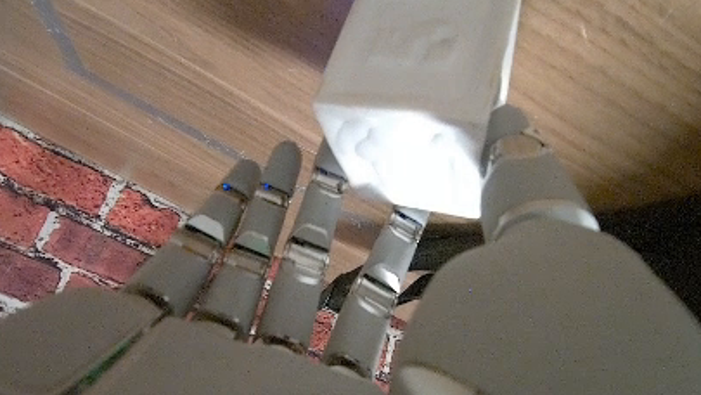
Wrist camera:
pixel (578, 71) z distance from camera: 0.160 metres
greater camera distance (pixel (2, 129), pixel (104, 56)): pixel (2, 129)
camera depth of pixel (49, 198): 0.514 metres
